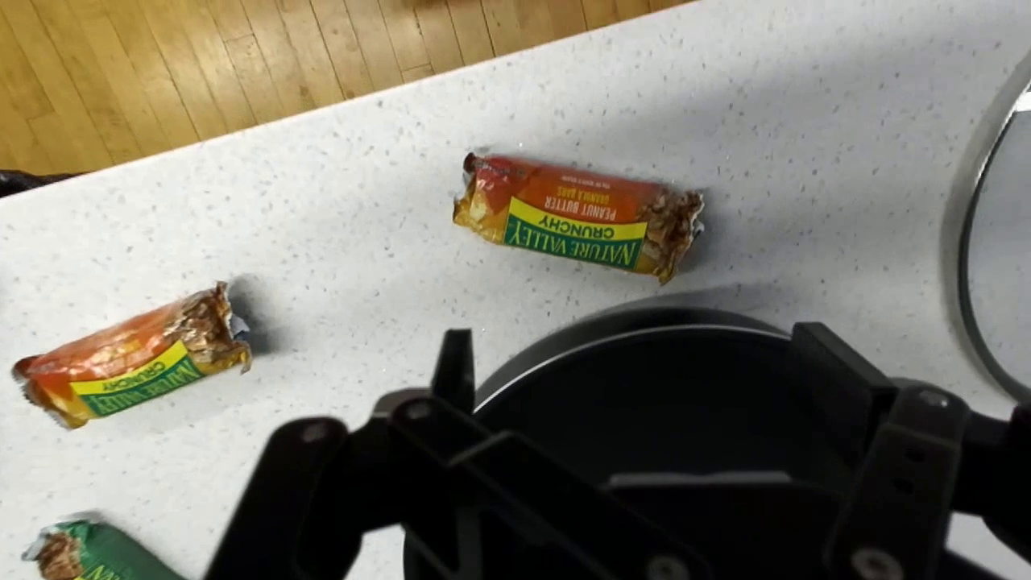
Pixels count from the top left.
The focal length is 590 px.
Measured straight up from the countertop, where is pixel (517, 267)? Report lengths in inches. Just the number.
0.0
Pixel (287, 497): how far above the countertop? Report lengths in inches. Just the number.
8.8
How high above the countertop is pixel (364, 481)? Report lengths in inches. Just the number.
8.2
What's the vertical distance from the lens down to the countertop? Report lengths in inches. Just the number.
11.6
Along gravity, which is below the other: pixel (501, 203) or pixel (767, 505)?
pixel (501, 203)
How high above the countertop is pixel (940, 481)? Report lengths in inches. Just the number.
9.1
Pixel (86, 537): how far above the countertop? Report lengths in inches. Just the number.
0.6
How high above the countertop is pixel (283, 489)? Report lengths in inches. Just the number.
8.7
